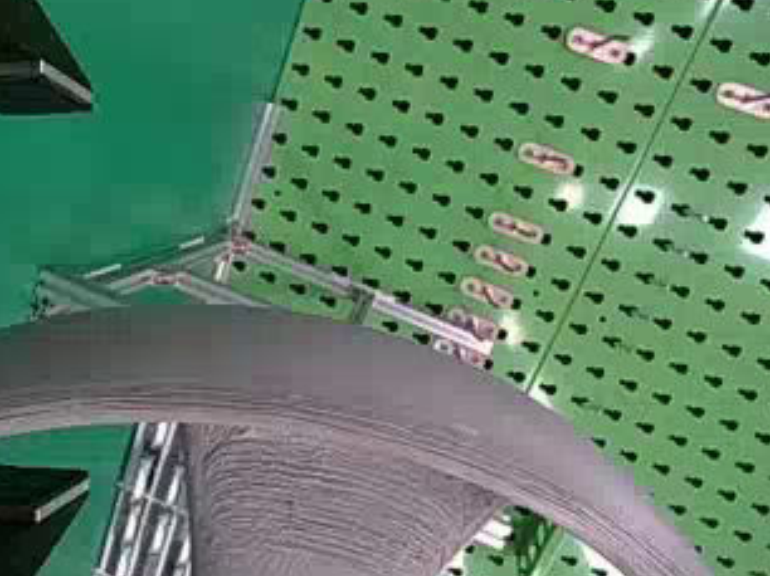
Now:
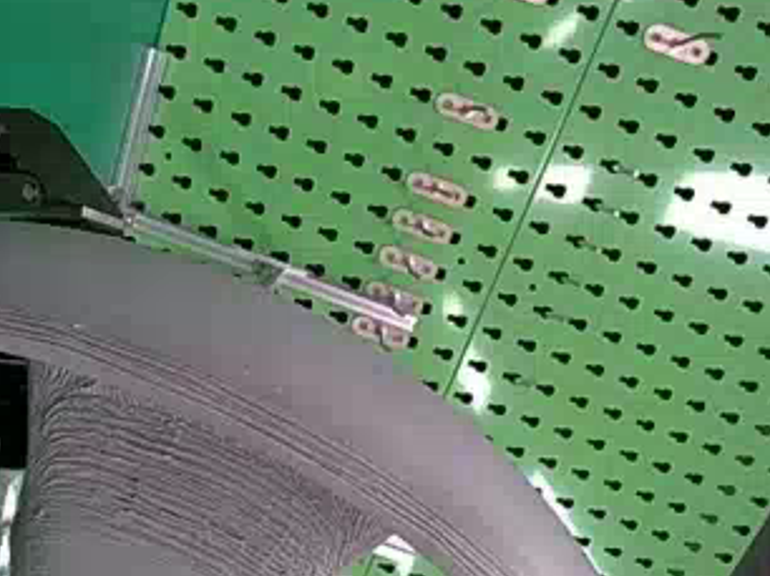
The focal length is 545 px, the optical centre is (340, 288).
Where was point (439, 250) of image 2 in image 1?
[515, 282]
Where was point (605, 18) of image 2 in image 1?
[678, 77]
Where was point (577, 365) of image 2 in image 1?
[644, 393]
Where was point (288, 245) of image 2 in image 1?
[378, 273]
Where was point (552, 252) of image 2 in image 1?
[622, 287]
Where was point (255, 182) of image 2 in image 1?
[352, 217]
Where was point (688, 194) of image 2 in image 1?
[758, 238]
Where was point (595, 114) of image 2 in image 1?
[666, 163]
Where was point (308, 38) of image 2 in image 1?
[405, 94]
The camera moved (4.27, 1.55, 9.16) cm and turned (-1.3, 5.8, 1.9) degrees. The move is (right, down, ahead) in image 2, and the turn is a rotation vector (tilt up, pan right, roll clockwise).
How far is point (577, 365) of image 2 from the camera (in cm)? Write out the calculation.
Same point in image 1: (644, 393)
Lens distortion: small
Corrected for the turn = (644, 393) rotated by (1.3, -5.8, -1.9) degrees = (577, 367)
Parallax in y = 367 - 365 = 2 px, too small to triangulate
Depth by eye: about 72.6 cm
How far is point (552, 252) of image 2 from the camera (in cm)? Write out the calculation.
Same point in image 1: (622, 287)
Lens distortion: small
Corrected for the turn = (622, 287) rotated by (1.3, -5.8, -1.9) degrees = (555, 267)
Parallax in y = 267 - 252 = 15 px
Pixels from centre = 267 - 288 = -21 px
Depth = (focal length * move down - pixels from centre * move ahead) / parallax = (545 * 1.55 - (-21) * 9.16) / 15 = (844.75 - (-192.36)) / 15 = 1037.11 / 15 = 69.1 cm
